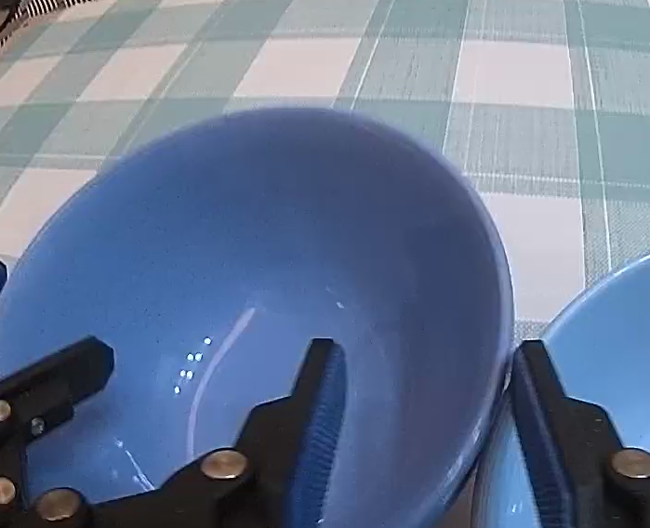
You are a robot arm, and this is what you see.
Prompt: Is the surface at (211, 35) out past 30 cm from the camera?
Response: Yes

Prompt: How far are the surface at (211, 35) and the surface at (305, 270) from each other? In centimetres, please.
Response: I get 34.7 cm.

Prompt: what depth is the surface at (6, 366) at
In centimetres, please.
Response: 18.1 cm or so.

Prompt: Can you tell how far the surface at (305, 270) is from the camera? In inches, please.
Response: It's about 9.4 in away.

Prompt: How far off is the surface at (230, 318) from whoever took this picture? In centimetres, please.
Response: It's 24.7 cm away.

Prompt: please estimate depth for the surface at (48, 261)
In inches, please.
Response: The surface at (48, 261) sits about 8.2 in away.

